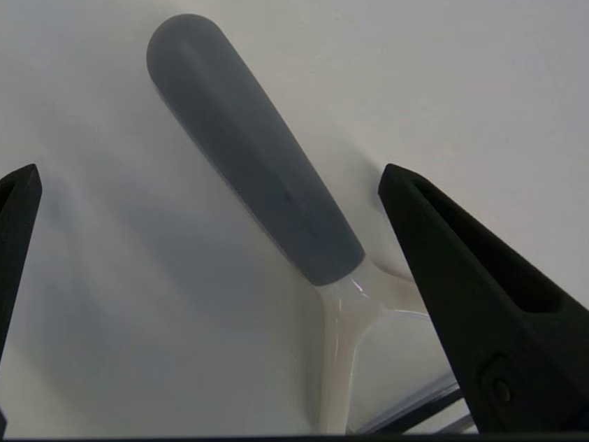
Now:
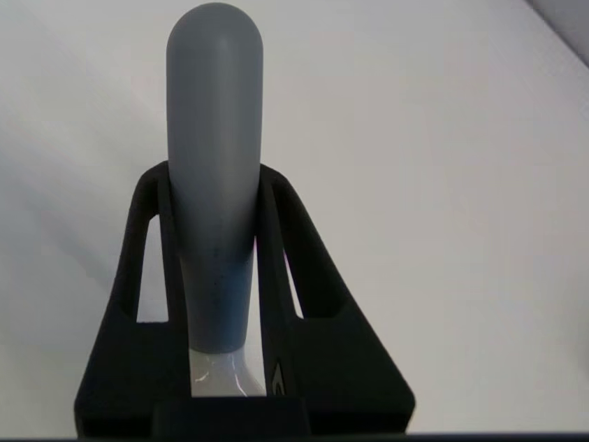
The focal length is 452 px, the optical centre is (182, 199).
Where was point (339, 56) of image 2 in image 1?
out of view
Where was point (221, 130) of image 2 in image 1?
moved
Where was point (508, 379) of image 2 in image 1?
out of view
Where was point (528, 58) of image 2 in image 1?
out of view
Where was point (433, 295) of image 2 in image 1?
out of view
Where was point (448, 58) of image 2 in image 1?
out of view
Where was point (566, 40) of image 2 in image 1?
out of view
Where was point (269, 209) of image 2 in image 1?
on the gripper
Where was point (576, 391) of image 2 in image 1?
out of view
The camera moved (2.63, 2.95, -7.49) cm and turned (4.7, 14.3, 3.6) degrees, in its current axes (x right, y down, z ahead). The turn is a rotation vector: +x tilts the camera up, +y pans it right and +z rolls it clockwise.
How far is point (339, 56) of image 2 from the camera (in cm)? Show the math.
Match in image 1: out of view, so can't triangulate
Depth ≈ 24.2 cm
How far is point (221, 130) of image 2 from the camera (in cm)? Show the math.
Match in image 1: it moved, so can't triangulate
Depth ≈ 10.4 cm
